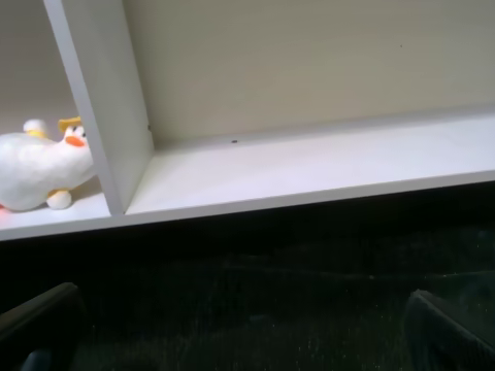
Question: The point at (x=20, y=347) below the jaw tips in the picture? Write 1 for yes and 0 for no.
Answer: 1

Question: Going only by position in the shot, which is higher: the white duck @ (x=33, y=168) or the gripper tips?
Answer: the white duck @ (x=33, y=168)

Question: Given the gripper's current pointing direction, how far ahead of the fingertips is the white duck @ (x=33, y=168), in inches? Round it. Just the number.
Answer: 8

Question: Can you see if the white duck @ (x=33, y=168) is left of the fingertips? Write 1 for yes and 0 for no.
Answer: 1

